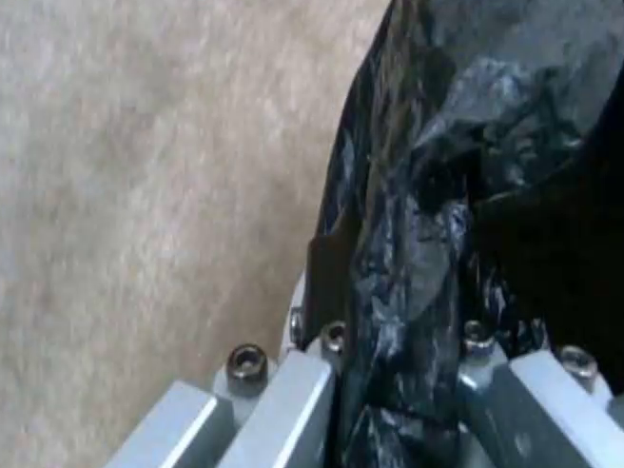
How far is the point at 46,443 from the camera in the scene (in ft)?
0.979

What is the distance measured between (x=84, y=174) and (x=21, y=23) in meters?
0.110

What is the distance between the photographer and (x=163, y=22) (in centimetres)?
42.2

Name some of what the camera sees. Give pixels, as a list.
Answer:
- crinkly black bag (488,76)

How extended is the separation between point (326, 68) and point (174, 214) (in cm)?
19.7

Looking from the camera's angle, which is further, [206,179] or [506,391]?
[206,179]

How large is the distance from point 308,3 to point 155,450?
0.468m

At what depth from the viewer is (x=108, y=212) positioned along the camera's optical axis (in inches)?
13.99

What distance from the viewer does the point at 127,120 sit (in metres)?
0.382

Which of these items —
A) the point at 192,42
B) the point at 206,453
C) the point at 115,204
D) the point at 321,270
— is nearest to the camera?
the point at 206,453

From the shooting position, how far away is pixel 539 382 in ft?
0.270

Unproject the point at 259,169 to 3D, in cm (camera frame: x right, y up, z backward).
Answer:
(-4.5, 4.2, -41.2)

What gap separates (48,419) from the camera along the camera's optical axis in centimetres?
30.3

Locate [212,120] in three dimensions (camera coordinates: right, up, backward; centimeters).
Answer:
(-8.6, 7.4, -41.0)

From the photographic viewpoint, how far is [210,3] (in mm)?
447

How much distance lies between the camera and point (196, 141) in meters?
0.398

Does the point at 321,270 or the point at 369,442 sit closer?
the point at 369,442

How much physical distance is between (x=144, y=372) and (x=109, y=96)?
170 mm
